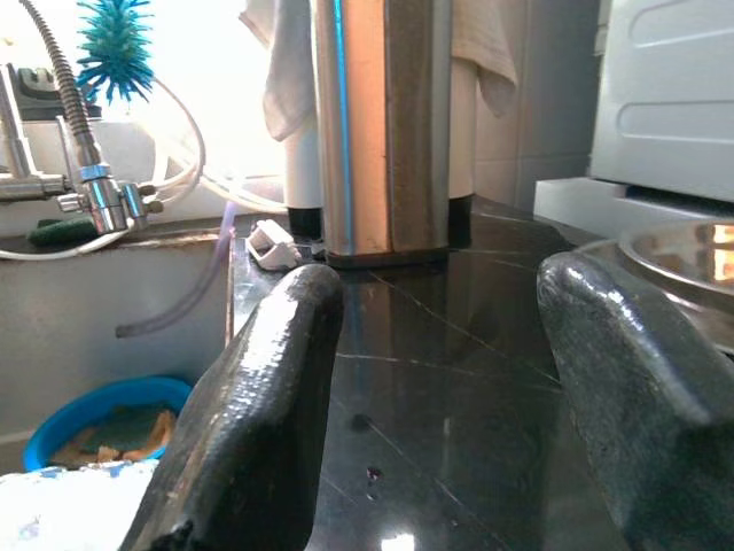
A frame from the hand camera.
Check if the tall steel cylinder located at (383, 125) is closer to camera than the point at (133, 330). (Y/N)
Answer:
Y.
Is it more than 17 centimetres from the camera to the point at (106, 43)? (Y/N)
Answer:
Y.
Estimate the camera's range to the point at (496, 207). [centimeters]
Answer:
Around 54.6 centimetres.
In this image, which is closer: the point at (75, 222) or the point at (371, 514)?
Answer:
The point at (371, 514).
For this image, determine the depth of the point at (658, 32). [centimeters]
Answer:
Around 41.1 centimetres.
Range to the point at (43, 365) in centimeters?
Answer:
Around 51.5 centimetres.
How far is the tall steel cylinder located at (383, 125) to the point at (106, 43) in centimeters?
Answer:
Around 22.0 centimetres.
